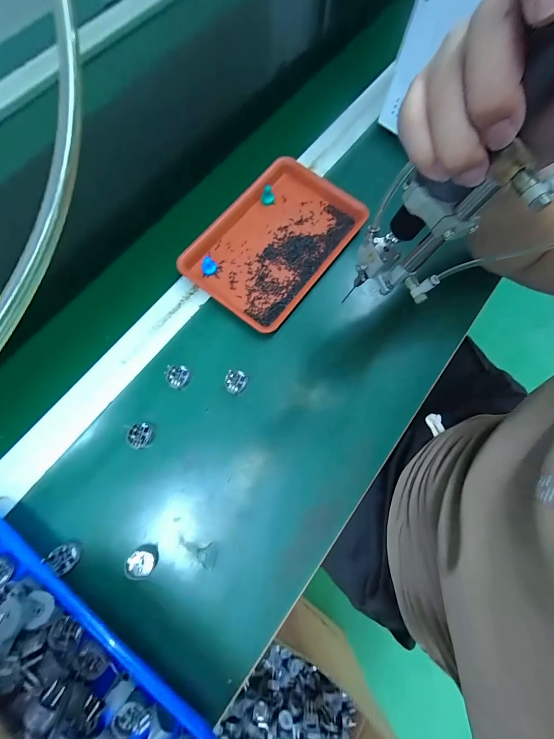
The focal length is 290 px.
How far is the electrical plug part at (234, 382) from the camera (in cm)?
35.0
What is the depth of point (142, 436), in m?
0.326
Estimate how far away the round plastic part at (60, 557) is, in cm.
29.2
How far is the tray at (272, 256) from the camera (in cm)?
38.9
